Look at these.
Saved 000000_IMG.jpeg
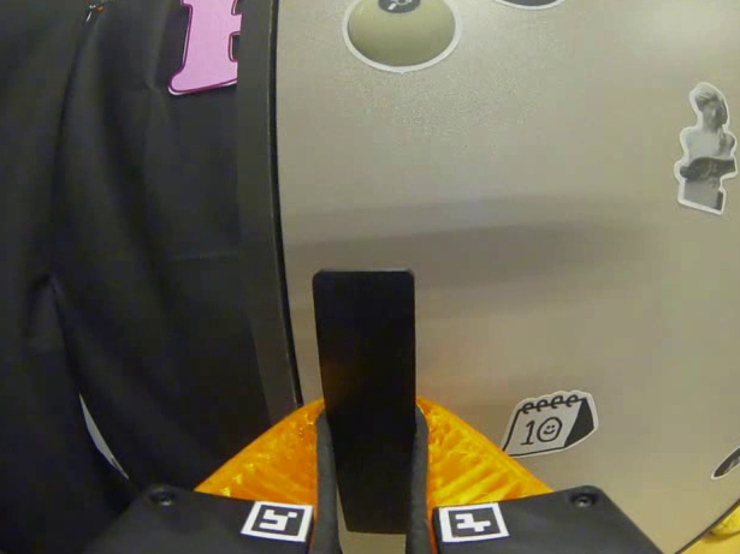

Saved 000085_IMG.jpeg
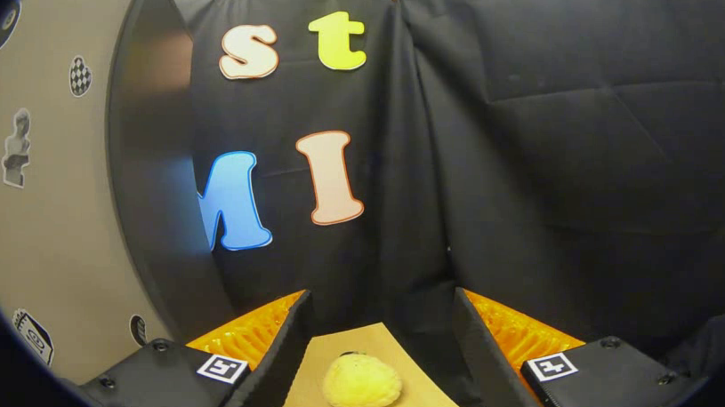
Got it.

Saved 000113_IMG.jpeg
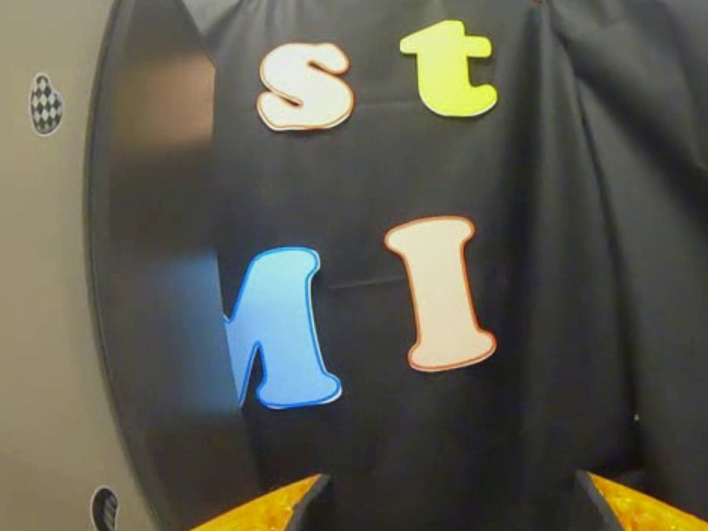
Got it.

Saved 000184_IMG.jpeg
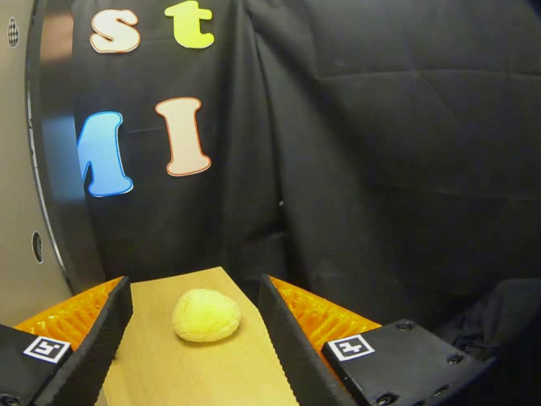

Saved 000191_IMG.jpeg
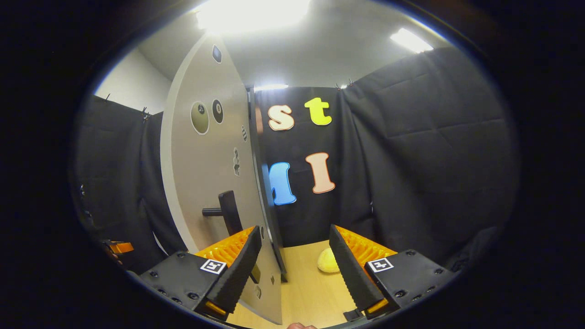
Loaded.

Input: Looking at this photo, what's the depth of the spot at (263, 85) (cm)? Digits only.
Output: 105.7
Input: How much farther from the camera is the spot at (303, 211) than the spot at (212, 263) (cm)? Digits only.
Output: 91.2
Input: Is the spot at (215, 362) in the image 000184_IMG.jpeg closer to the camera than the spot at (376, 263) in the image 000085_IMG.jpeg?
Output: yes
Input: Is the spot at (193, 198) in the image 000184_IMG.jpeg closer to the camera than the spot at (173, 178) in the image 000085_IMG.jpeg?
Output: no
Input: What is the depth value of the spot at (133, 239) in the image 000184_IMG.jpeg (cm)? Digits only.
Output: 84.0
